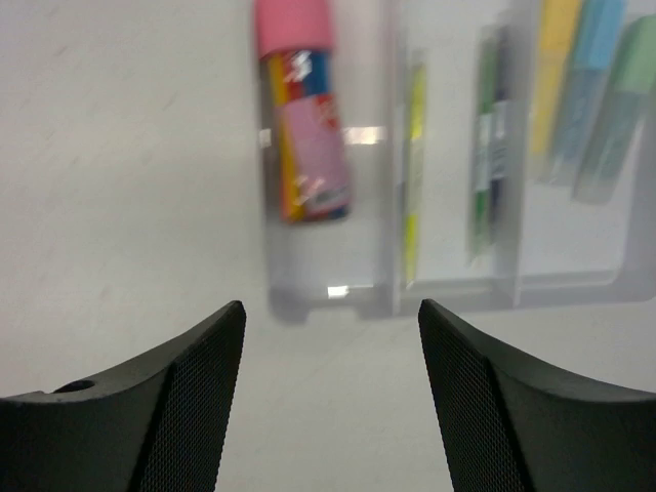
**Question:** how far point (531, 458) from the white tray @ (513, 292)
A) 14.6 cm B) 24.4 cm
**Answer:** B

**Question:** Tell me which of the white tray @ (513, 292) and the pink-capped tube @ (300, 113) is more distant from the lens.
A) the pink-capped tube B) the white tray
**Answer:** B

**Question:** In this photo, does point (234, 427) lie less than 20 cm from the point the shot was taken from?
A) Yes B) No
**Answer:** B

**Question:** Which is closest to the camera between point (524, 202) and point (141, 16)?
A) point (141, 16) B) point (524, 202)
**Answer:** A

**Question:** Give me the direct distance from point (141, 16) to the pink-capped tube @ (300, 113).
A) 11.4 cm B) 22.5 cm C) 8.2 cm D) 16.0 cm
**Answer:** A

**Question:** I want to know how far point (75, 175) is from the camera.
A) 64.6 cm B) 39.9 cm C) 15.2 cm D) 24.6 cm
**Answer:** D

